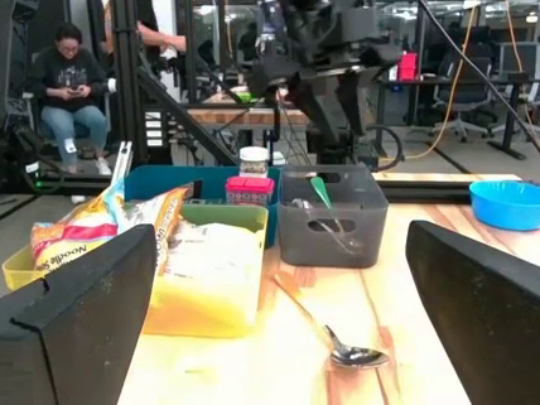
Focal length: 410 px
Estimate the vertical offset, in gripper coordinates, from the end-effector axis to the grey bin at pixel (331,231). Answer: Down 0.178 meters.
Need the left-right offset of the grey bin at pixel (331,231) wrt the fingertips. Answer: Right 0.082 meters.
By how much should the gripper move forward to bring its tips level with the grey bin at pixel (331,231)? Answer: 0.340 meters.
